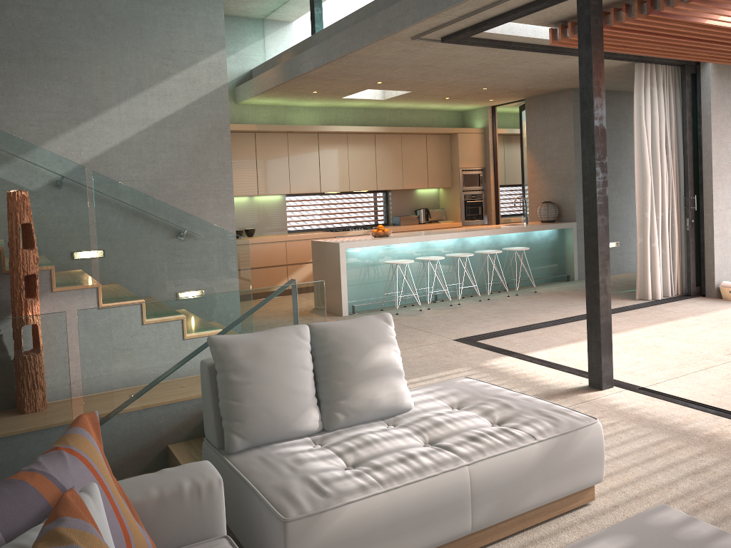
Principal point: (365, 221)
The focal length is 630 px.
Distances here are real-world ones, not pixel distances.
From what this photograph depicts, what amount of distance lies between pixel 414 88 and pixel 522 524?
704cm

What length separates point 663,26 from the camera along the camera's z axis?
5296 mm

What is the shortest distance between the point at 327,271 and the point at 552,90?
4692 mm

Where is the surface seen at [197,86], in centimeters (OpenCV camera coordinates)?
(-180, -144, 676)

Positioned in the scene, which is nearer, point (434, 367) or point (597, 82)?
point (597, 82)

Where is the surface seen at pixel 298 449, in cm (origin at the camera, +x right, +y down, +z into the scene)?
(-29, 98, 270)

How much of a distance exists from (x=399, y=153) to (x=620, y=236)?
12.7 feet

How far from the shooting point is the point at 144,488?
199 centimetres

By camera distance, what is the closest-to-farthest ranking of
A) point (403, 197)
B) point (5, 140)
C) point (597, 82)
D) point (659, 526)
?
point (659, 526) → point (597, 82) → point (5, 140) → point (403, 197)

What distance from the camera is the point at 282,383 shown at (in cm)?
279

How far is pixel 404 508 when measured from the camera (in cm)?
233

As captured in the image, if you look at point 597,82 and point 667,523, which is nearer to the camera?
point 667,523

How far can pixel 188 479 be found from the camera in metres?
2.04

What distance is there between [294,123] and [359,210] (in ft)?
6.26

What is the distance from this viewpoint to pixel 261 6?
9.25 metres

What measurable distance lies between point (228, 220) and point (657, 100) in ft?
17.8

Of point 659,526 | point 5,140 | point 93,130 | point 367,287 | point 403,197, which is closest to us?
point 659,526

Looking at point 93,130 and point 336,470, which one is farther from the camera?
point 93,130

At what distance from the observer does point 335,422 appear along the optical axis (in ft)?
9.54

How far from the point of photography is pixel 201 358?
3346 mm

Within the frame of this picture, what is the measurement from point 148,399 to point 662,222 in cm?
682

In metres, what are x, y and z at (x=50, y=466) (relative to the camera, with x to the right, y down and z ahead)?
(-0.82, 0.64, 1.65)

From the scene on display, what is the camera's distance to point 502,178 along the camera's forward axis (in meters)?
11.9
